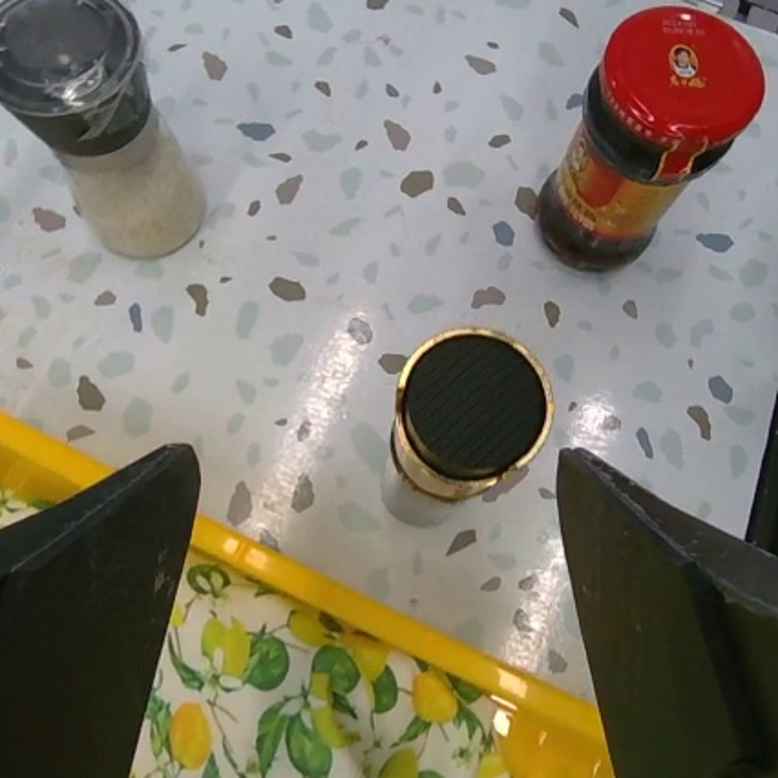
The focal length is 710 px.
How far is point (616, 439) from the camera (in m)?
0.371
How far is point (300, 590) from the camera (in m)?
0.279
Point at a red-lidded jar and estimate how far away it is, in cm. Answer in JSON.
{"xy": [678, 83], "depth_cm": 27.9}
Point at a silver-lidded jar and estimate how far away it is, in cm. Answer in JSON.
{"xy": [61, 46], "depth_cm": 26.9}
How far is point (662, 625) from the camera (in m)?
0.088
